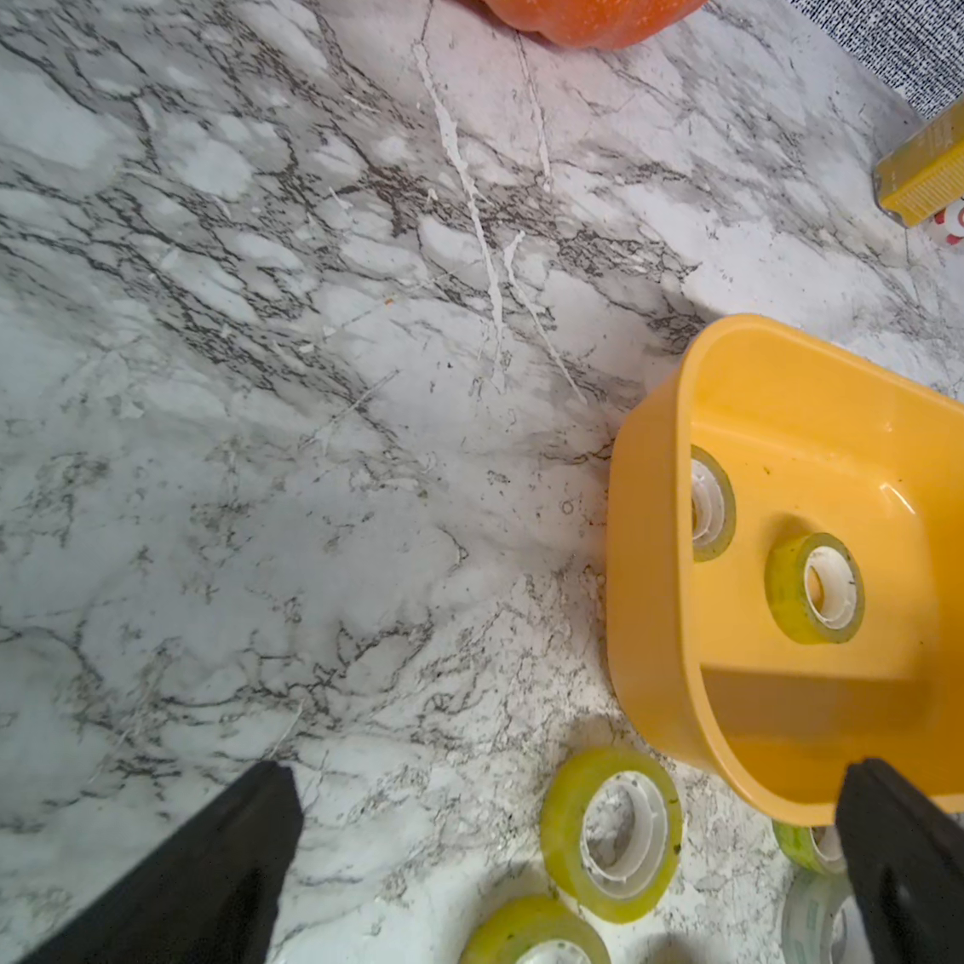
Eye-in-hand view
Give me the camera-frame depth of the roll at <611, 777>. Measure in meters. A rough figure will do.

Depth: 0.19 m.

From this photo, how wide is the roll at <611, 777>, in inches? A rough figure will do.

Around 2 in across.

